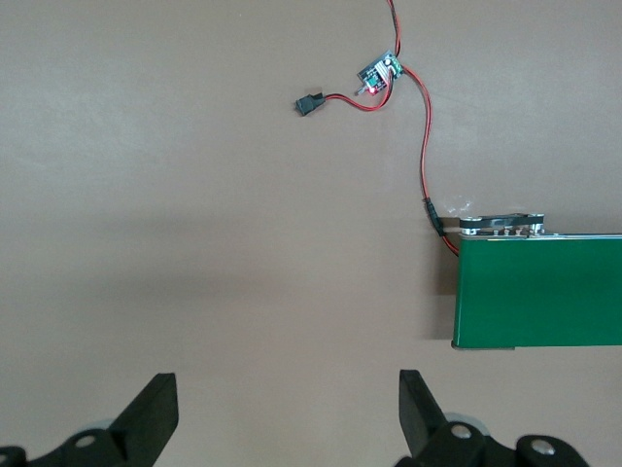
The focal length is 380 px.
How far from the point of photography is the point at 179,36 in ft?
1.60

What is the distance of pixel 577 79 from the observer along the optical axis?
19.69 inches

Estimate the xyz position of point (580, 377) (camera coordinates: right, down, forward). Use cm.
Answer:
(42.4, 22.1, 59.4)

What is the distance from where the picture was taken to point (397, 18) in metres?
0.48

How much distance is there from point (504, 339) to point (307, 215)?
0.32 meters

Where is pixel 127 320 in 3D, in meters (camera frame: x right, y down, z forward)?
(-0.284, 0.126, 0.570)

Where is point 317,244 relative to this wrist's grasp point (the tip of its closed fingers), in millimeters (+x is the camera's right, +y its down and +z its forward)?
(15, -52, 383)

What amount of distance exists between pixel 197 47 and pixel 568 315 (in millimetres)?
604

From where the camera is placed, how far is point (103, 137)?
0.51m

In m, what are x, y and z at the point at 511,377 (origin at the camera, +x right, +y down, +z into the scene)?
(0.314, 0.223, 0.594)

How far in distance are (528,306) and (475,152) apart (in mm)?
219

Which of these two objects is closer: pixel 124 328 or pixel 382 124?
pixel 382 124

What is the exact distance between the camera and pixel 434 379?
59.4 cm

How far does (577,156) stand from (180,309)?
61.4 cm

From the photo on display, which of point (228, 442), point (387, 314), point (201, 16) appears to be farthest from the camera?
point (228, 442)

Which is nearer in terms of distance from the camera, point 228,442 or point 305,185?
point 305,185

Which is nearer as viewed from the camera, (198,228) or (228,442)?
(198,228)

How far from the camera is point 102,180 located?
526 mm

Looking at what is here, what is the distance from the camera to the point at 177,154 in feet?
1.70

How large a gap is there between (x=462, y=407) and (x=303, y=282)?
33.1 cm

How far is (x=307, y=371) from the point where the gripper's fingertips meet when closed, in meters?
0.45

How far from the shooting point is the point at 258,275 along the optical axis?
0.56 m

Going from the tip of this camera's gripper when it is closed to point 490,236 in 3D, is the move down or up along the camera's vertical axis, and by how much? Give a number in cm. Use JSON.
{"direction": "up", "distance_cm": 6.3}

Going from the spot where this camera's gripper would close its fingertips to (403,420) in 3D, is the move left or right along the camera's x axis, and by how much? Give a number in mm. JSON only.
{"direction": "right", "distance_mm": 44}

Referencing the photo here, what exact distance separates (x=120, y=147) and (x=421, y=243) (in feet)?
1.46

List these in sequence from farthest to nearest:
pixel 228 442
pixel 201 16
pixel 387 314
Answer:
pixel 228 442
pixel 387 314
pixel 201 16

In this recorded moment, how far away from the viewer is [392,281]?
559 mm
